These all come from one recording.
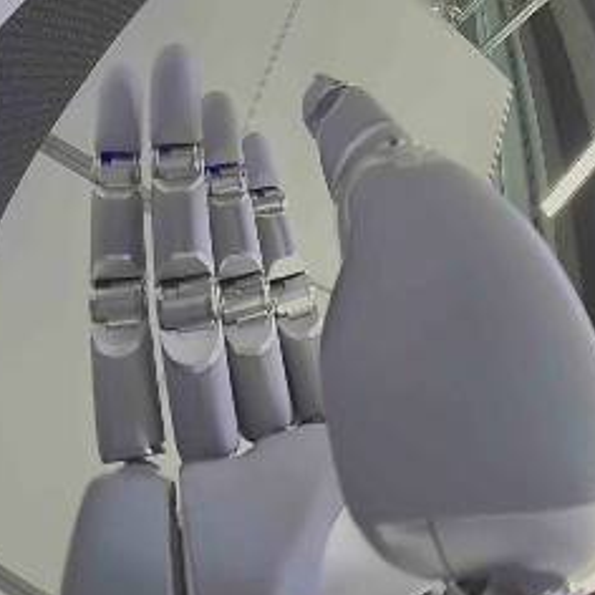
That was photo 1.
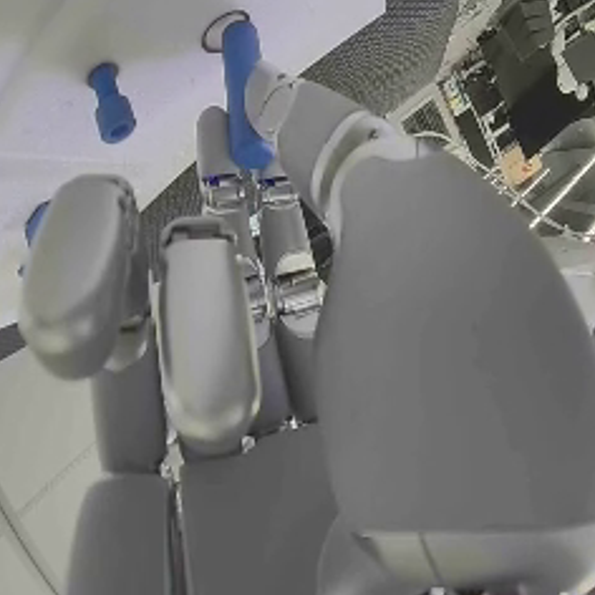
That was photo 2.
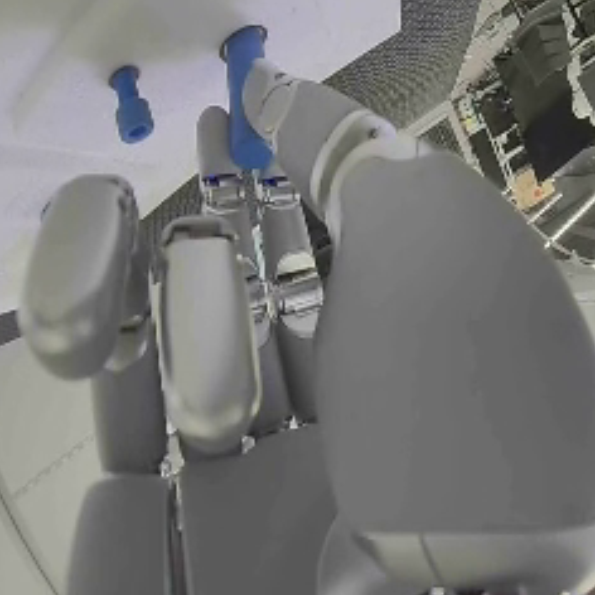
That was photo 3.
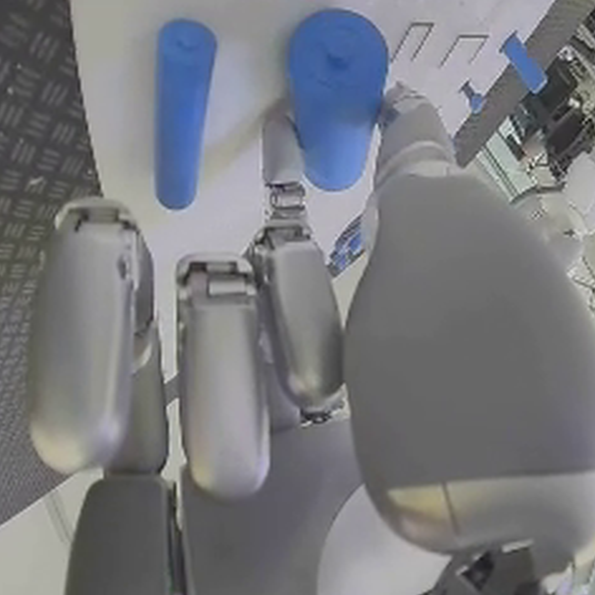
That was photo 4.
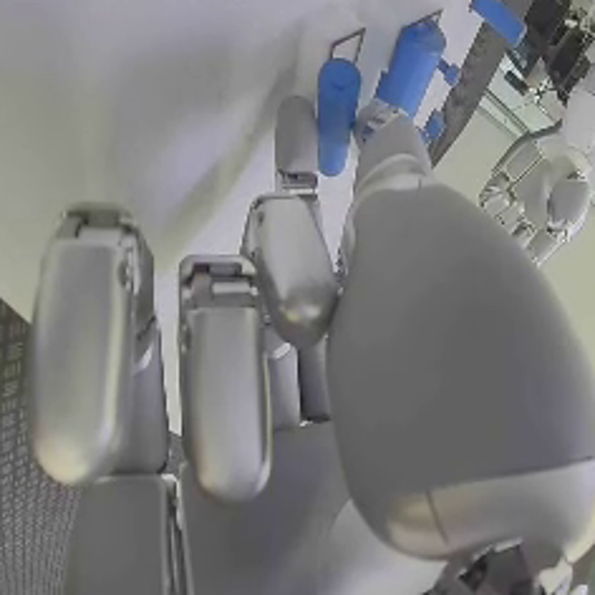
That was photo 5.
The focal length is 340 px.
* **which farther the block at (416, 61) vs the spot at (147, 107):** block at (416, 61)
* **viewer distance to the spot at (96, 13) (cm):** 5.3
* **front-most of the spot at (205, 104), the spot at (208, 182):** spot at (205, 104)
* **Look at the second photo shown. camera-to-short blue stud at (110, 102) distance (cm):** 9.2
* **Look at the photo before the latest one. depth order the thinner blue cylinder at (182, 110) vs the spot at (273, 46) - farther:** spot at (273, 46)
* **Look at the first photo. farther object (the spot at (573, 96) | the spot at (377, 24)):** spot at (573, 96)
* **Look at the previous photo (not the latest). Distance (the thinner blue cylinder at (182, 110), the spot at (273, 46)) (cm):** 4.1
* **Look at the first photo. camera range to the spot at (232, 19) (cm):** 82.8
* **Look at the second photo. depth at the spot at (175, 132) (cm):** 16.9
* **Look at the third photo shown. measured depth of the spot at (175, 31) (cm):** 9.9
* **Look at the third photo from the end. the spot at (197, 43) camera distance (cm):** 11.0
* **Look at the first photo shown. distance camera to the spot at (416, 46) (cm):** 95.8
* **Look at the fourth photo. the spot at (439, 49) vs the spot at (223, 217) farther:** spot at (223, 217)
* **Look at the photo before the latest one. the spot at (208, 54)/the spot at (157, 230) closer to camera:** spot at (208, 54)
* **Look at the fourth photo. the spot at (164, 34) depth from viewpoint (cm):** 6.6
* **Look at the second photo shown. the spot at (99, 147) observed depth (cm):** 13.6
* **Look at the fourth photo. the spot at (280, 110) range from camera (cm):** 12.6
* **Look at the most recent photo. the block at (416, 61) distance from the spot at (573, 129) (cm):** 27.3
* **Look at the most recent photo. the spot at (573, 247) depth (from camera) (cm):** 91.9
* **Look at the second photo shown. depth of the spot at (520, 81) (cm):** 227.5
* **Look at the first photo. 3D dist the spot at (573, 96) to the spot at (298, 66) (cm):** 231.9
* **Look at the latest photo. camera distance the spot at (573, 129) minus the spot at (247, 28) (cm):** 16.6
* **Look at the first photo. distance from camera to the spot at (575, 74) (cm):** 173.6
